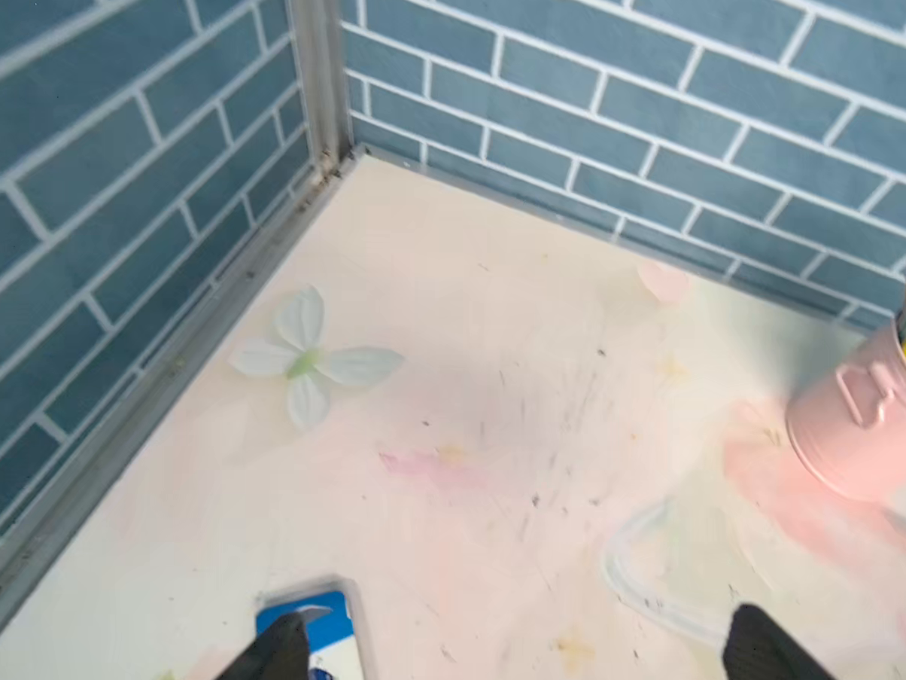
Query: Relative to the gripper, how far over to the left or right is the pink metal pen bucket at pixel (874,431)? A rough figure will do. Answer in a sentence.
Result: The lateral offset of the pink metal pen bucket from the gripper fingertips is 24 cm to the right.
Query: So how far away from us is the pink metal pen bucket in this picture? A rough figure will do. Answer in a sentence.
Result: In this image, the depth of the pink metal pen bucket is roughly 34 cm.
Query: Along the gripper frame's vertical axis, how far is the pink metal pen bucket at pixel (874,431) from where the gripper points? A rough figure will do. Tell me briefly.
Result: Move the gripper 13 cm down.
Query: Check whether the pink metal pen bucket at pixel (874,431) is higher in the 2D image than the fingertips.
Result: Yes.
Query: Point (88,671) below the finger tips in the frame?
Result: Yes.
